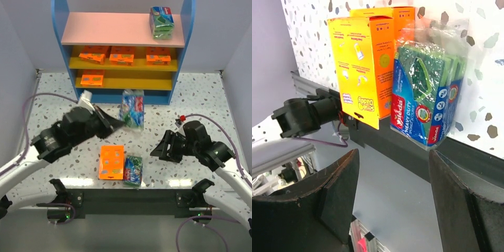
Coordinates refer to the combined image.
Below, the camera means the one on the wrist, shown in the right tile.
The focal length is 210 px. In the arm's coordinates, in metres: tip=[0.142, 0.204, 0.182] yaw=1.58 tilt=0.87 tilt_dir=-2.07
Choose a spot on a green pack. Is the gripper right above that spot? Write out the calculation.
Green pack: pixel (425, 94)
Spot straight below the gripper: (495, 97)
Gap right in the image ~ -0.062 m
Gap up in the image ~ 0.003 m
Image right, in the arm's axes = (cos(yaw), sin(yaw)) = (cos(1.58), sin(1.58)) = (-0.009, 1.000)
Image up, in the arm's axes = (-sin(yaw), cos(yaw)) = (-1.000, -0.009)
Move = gap right * image right + gap up * image up = -0.062 * (-0.009, 1.000) + 0.003 * (-1.000, -0.009) = (-0.002, -0.062) m
New position = tip + move = (0.142, 0.204) + (-0.002, -0.062) = (0.140, 0.142) m
Length of the move = sqrt((-0.002)**2 + (-0.062)**2) = 0.062 m
Lined up (within 0.02 m)? 0.062 >= 0.02, so no
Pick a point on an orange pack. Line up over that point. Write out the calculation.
Orange pack: pixel (362, 63)
Spot straight below the gripper: (495, 97)
Gap right in the image ~ -0.151 m
Gap up in the image ~ 0.031 m
Image right, in the arm's axes = (cos(yaw), sin(yaw)) = (cos(1.58), sin(1.58)) = (-0.009, 1.000)
Image up, in the arm's axes = (-sin(yaw), cos(yaw)) = (-1.000, -0.009)
Move = gap right * image right + gap up * image up = -0.151 * (-0.009, 1.000) + 0.031 * (-1.000, -0.009) = (-0.030, -0.151) m
New position = tip + move = (0.142, 0.204) + (-0.030, -0.151) = (0.112, 0.053) m
Length of the move = sqrt((-0.030)**2 + (-0.151)**2) = 0.154 m
Lined up before the move (within 0.02 m)? 0.154 >= 0.02, so no
